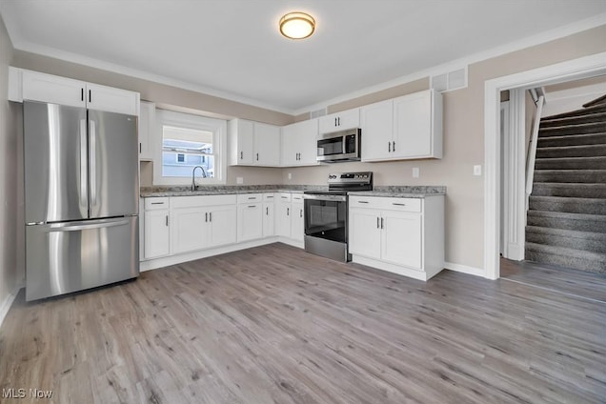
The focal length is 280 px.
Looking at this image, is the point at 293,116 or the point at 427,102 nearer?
the point at 427,102

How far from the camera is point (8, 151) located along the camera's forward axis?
8.17ft

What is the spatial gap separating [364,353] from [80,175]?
2905 millimetres

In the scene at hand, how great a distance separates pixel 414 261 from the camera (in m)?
3.03

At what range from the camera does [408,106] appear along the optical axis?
3.38m

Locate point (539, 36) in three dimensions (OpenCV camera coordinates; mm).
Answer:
(2283, -1594, 2661)

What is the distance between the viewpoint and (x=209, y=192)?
3879mm

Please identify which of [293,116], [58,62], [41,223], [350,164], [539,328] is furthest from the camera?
[293,116]

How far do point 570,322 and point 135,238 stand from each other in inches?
157

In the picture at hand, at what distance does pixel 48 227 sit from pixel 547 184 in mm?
6296

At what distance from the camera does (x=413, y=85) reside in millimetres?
3625

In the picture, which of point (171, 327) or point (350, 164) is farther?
point (350, 164)

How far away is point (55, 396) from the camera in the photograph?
138 cm

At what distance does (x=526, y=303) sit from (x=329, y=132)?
3.15 metres

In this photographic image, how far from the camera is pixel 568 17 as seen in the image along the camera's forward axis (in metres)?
2.40

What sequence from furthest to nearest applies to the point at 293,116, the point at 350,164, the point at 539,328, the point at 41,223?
the point at 293,116
the point at 350,164
the point at 41,223
the point at 539,328

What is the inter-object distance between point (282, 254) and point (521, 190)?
136 inches

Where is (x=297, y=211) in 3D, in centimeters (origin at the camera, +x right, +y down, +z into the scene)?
(-8, 15, 450)

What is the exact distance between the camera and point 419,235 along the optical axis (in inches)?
118

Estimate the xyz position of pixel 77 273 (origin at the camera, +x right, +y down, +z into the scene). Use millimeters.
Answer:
(-2142, 684, 2643)

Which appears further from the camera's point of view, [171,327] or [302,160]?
[302,160]

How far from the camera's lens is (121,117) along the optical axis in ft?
9.38

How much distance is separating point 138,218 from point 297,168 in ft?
9.83
